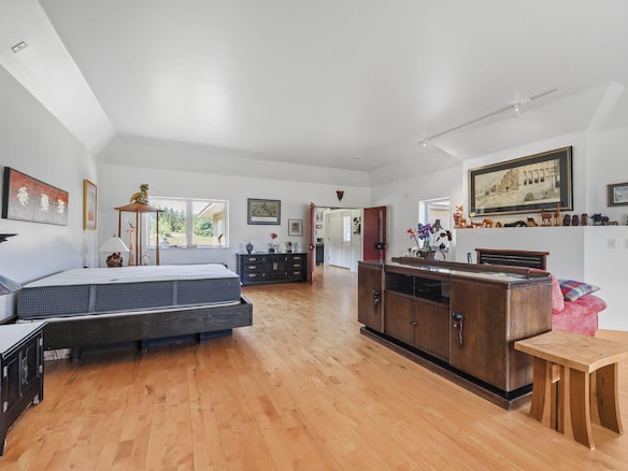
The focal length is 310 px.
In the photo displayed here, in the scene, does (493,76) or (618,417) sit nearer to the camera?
(618,417)

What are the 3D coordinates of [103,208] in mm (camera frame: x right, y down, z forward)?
(-4154, -543, 6207)

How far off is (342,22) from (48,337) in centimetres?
355

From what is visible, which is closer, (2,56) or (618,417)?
(618,417)

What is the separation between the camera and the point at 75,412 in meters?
2.06

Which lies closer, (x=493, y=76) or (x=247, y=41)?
(x=247, y=41)

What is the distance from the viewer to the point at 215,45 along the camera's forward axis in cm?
277

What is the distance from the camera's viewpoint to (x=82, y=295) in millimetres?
2876

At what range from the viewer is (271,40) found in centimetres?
269

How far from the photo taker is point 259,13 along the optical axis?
7.71 ft

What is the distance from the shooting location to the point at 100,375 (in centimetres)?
259

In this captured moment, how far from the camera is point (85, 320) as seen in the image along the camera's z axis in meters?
2.77

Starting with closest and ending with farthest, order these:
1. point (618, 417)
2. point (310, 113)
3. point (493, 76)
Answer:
point (618, 417) → point (493, 76) → point (310, 113)

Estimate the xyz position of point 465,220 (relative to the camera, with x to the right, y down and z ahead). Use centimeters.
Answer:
(281, -27, 577)

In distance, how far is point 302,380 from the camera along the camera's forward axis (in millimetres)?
2516

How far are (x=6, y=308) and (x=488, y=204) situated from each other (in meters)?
6.35

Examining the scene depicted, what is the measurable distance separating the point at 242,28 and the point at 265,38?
0.21m

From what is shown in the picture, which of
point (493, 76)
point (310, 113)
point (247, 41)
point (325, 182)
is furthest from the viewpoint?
point (325, 182)

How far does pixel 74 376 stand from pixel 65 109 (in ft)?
9.73

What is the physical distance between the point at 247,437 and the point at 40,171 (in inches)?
132

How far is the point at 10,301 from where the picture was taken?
2.63 m

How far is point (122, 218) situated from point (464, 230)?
664 centimetres

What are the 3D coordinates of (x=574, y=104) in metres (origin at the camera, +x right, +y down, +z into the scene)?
(3.25, -1.63, 3.86)
